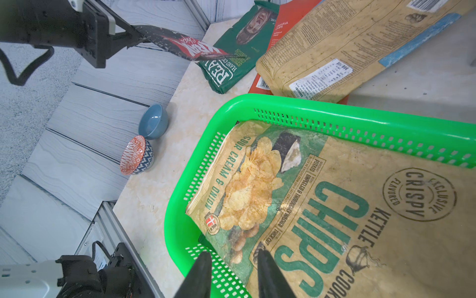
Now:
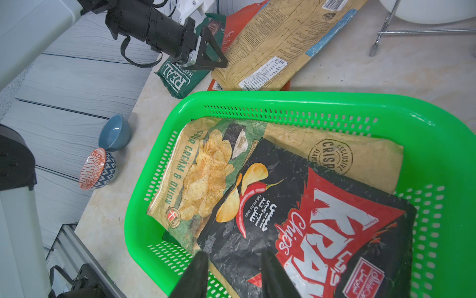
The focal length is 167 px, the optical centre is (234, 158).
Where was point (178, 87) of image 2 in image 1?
[219, 81]
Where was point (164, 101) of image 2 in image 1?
[204, 94]
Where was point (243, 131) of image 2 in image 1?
[297, 142]
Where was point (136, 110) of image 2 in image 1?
[174, 100]
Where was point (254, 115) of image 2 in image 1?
[312, 127]
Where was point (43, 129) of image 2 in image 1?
[93, 112]
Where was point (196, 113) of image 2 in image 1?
[243, 115]
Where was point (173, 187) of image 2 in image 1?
[214, 193]
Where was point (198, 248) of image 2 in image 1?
[236, 262]
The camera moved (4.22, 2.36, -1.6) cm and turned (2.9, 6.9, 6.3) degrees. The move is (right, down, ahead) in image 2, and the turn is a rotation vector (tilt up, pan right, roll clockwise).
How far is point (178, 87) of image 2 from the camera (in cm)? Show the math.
Same point in image 1: (219, 81)
Lens distortion: small, but non-square pixels can throw off triangulation
Depth ≈ 45.8 cm
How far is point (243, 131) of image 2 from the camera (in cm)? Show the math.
Same point in image 1: (297, 142)
Lens distortion: small
Without the rotation = (297, 142) rotated by (-2.9, -6.9, -6.3) degrees = (273, 145)
Disparity in x = 273 − 243 = 30 px
Pixels from centre = 273 − 234 = 39 px
Depth = (focal length × move right − pixels from centre × move ahead) / disparity = (167 × 4.22 − 39 × (-1.6)) / 30 = (704.74 − (-62.4)) / 30 = 767.14 / 30 = 25.6 cm
